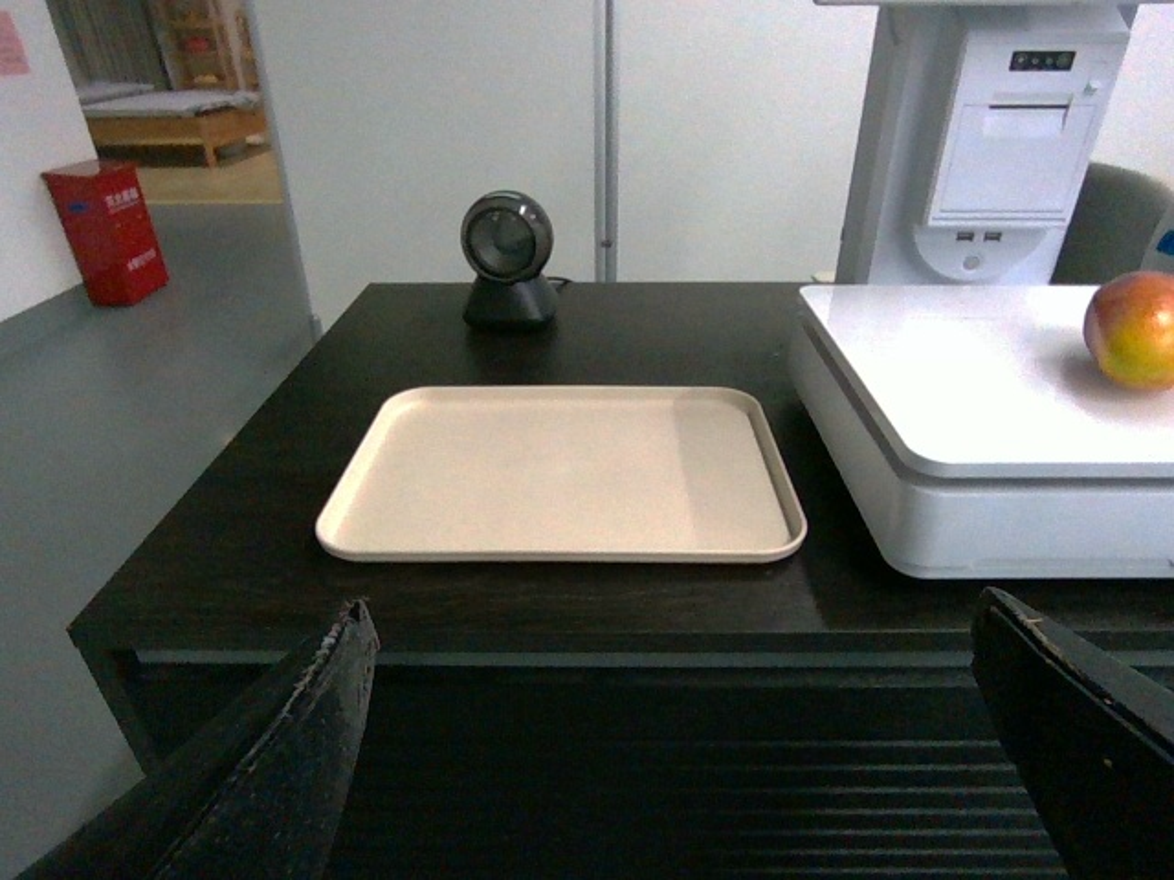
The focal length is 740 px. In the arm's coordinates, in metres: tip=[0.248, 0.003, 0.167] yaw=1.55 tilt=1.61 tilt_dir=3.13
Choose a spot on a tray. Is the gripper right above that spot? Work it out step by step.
Tray: pixel (536, 472)
Going straight down, the gripper lands: below the picture
Error right in the picture ≈ -0.053 m
Error up in the picture ≈ 0.379 m
Picture right, in the arm's axes = (cos(yaw), sin(yaw)) = (cos(1.55), sin(1.55)) = (0.021, 1.000)
Picture up, in the arm's axes = (-sin(yaw), cos(yaw)) = (-1.000, 0.021)
Move = error right · picture right + error up · picture up = -0.053 · (0.021, 1.000) + 0.379 · (-1.000, 0.021) = (-0.380, -0.045) m
New position = tip + move = (0.248, 0.003) + (-0.380, -0.045) = (-0.132, -0.042) m
Length of the move = √((-0.380)² + (-0.045)²) = 0.383 m
Lined up (within 0.02 m)? 0.383 ≥ 0.02, so no
